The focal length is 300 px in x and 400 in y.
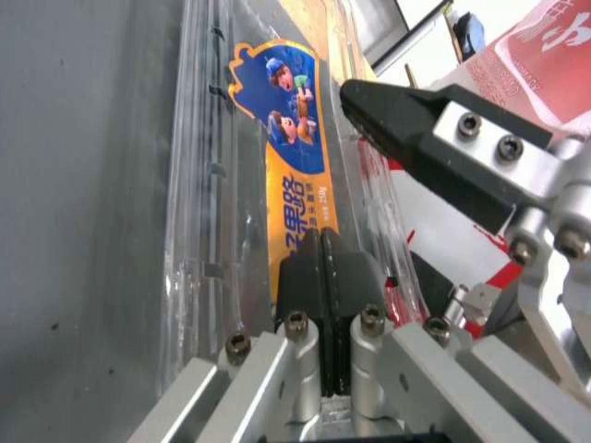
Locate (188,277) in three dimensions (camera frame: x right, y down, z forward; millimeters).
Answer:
(-43, 16, 123)

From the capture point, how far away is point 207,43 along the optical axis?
0.614 feet

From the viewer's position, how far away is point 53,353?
0.266 feet

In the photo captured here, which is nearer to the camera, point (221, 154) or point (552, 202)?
point (552, 202)

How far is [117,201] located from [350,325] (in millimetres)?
89

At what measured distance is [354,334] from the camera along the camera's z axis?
0.307 ft

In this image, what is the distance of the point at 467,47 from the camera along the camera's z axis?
2165 millimetres

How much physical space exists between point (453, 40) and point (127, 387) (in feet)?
9.122

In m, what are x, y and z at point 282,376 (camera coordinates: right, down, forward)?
(-0.003, 0.031, 0.081)

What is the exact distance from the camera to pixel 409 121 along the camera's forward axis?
9.7cm

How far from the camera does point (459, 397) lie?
0.213 feet

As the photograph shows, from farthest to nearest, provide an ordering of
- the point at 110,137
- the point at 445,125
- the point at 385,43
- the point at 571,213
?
the point at 385,43
the point at 110,137
the point at 445,125
the point at 571,213

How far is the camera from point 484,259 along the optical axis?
20.4cm

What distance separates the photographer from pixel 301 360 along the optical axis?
9.1 centimetres

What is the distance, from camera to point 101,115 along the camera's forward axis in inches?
4.46

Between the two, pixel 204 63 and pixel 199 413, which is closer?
pixel 199 413

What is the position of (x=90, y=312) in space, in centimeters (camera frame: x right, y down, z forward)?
(-6.2, 2.0, 9.1)

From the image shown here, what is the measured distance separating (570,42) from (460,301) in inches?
6.67

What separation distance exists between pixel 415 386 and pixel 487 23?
2881 mm

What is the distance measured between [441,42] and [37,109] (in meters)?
2.797

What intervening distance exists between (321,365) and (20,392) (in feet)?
0.269

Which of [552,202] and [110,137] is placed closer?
[552,202]

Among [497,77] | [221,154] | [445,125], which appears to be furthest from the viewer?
[497,77]
